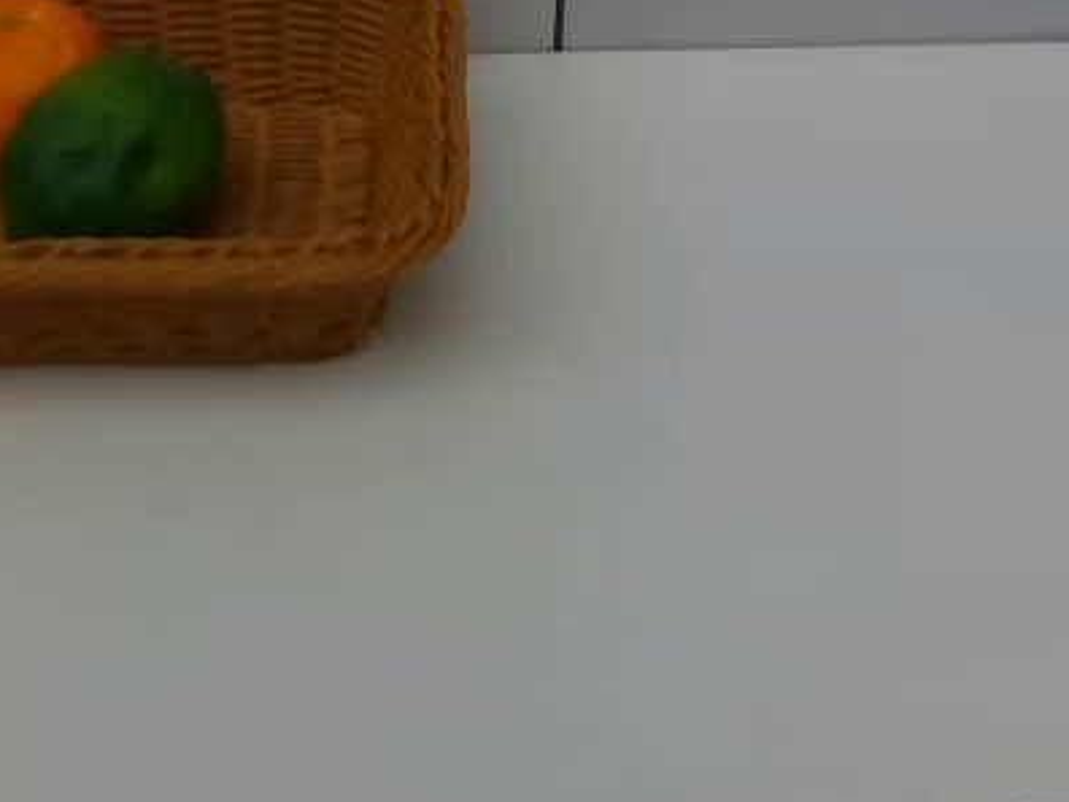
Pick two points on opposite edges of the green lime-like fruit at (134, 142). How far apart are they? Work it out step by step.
True size ≈ 7.0 cm
Endpoints: (5, 145), (221, 141)
Apparent size = √((221 − 5)² + (145 − 141)²) = 216 px
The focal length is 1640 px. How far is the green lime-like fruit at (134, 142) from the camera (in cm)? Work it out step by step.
Distance from the camera = focal length × true size / apparent size = 1640 × 7.0 / 216 = 53.1 cm
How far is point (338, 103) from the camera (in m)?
0.644
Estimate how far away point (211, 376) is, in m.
0.550
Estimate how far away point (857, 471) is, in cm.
51.2
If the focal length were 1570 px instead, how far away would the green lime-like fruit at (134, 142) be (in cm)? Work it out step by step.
Distance from the camera = focal length × true size / apparent size = 1570 × 7.0 / 216 = 50.9 cm
